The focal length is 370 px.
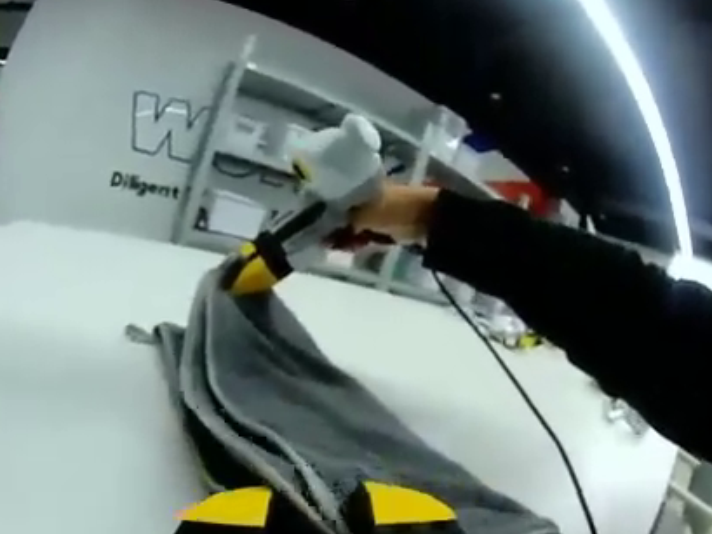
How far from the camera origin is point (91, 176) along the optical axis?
2055 mm

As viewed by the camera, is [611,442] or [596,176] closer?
[611,442]

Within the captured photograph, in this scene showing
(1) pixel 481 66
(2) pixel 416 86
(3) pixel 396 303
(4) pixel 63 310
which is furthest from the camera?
(2) pixel 416 86

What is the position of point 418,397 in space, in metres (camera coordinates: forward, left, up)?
(0.423, -0.078, -0.155)

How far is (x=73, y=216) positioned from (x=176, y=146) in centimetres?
89.7

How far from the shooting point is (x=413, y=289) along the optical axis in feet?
10.281

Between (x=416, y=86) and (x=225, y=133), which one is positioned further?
(x=416, y=86)

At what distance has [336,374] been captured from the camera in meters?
0.315

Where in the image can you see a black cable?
(547, 428)

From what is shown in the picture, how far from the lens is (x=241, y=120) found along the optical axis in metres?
2.165

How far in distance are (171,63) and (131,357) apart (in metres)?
2.775

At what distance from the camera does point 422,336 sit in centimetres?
80.6

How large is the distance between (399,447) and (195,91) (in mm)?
2846

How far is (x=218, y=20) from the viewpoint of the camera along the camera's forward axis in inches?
91.00

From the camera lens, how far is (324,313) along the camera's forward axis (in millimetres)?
720

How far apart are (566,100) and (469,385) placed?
334.6 centimetres

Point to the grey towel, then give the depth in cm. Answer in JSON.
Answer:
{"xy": [291, 402], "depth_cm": 25.4}

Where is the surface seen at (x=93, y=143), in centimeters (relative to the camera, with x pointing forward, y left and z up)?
(201.3, 177.8, 95.4)

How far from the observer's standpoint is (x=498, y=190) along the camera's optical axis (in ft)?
14.351

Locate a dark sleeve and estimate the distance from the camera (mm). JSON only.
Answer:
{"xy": [622, 308], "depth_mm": 270}
